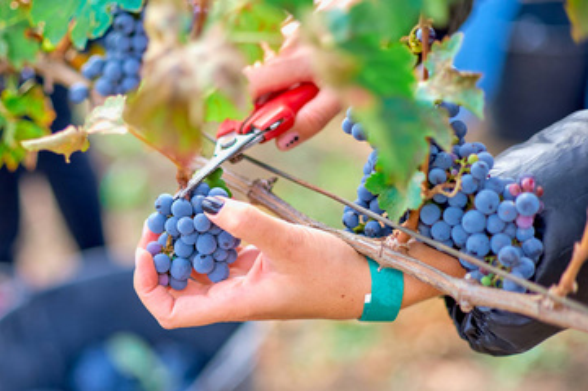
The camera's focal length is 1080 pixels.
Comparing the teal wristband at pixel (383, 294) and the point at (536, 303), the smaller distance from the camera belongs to the point at (536, 303).
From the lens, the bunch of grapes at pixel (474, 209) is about 30.2 in away.
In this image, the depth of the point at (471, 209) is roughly 30.2 in.
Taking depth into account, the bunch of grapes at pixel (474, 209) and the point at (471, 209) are 0.1 in apart.
